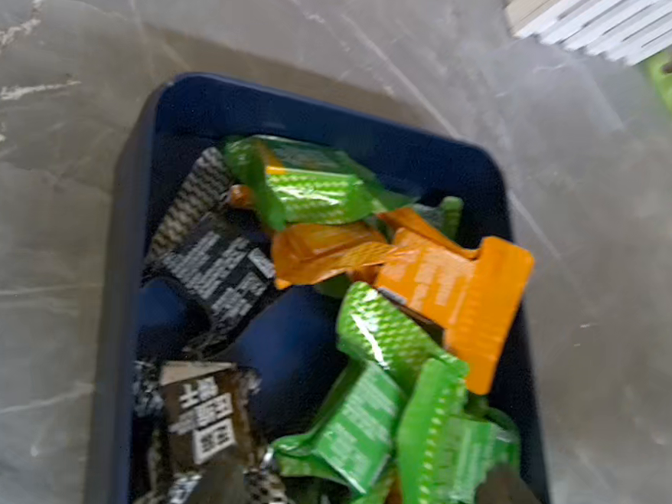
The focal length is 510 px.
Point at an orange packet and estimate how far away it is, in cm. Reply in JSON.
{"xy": [314, 250], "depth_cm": 21.9}
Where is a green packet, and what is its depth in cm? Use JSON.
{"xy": [309, 184], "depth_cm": 22.8}
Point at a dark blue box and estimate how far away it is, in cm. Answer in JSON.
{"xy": [207, 107], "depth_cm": 21.4}
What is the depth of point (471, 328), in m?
0.248
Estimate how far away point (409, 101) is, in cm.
33.7
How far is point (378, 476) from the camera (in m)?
0.219
